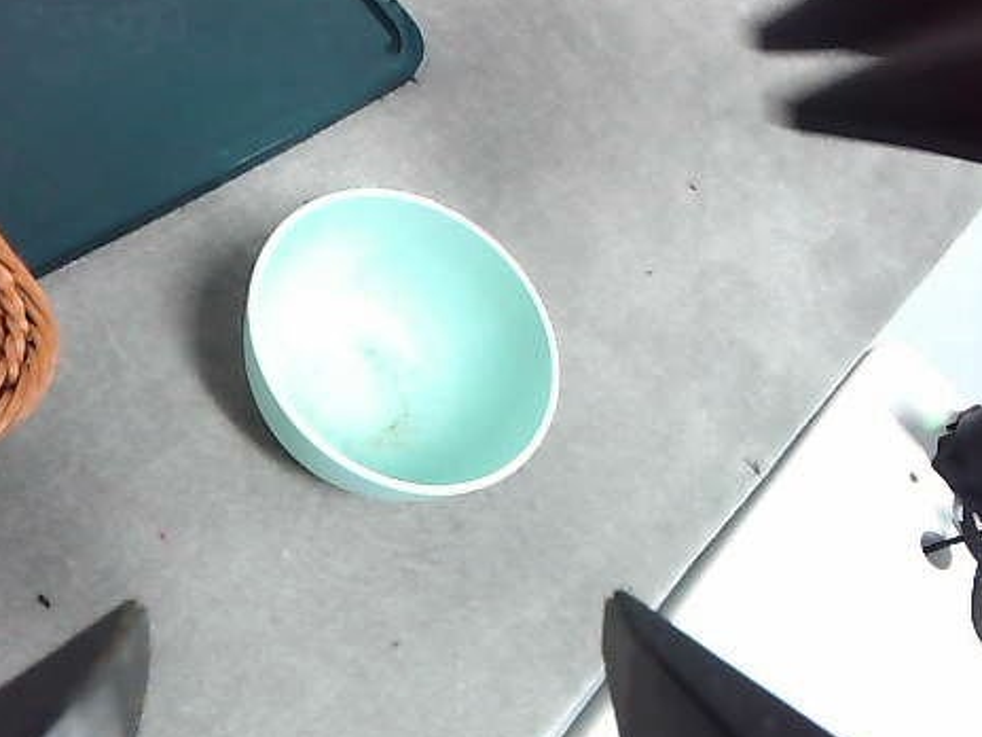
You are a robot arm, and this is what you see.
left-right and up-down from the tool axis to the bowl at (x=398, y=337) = Right: 0.7 cm and down: 5.0 cm.
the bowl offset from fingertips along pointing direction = 28.5 cm.
